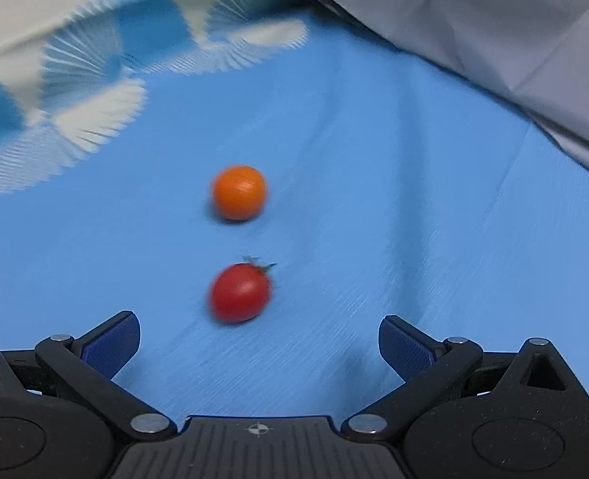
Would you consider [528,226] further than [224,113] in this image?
No

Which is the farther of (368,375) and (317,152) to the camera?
(317,152)

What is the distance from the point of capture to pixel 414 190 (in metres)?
0.255

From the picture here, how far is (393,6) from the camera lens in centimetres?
44.2

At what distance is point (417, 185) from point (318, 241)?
0.298ft

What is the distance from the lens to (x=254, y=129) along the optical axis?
0.327 meters

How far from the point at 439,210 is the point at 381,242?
0.170ft

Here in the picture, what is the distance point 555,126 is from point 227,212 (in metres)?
0.351

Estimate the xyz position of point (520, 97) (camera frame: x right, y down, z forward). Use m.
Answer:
(0.257, -0.154, 0.335)

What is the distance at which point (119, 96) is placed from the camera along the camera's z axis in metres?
0.401

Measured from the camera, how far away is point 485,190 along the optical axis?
0.833 feet

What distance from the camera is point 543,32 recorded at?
0.918 feet

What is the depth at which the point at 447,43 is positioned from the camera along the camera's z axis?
0.402 m

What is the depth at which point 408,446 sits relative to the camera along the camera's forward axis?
5.3 centimetres

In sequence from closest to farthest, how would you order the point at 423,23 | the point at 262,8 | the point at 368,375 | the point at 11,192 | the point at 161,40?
the point at 368,375 → the point at 11,192 → the point at 423,23 → the point at 161,40 → the point at 262,8

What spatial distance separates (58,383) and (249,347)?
120 mm

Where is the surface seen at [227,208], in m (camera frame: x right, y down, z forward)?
(-0.044, -0.020, 0.238)

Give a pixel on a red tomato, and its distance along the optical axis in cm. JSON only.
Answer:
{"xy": [239, 294], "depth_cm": 18.4}
